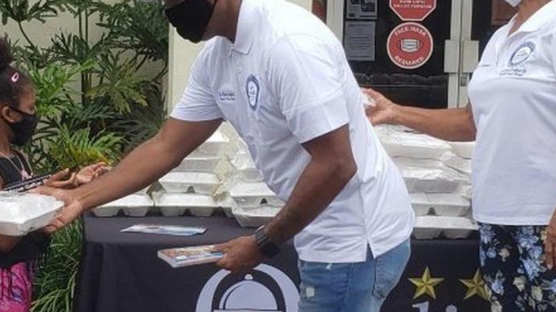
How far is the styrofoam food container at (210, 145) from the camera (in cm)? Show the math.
Edges: (191, 156), (222, 127)
Actual size: about 17.0 cm
Size in the image = sqrt((222 - 191)^2 + (156 - 127)^2) = 42 px
Focal length: about 1050 px
Depth = focal length * actual size / size in the image = 1050 * 17.0 / 42 = 425.0 cm
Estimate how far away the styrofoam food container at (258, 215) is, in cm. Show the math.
Edges: (231, 211), (280, 208)
Actual size: about 17.5 cm
Size in the image = sqrt((280 - 231)^2 + (211 - 208)^2) = 49 px
Depth = focal length * actual size / size in the image = 1050 * 17.5 / 49 = 375.0 cm
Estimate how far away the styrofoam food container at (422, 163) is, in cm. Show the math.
Edges: (395, 163), (443, 163)
Actual size: about 18.3 cm
Size in the image = 443 - 395 = 48 px
Depth = focal length * actual size / size in the image = 1050 * 18.3 / 48 = 400.3 cm
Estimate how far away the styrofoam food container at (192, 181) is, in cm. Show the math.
Edges: (158, 182), (219, 184)
Actual size: about 23.7 cm
Size in the image = sqrt((219 - 158)^2 + (184 - 182)^2) = 61 px
Depth = focal length * actual size / size in the image = 1050 * 23.7 / 61 = 408.0 cm
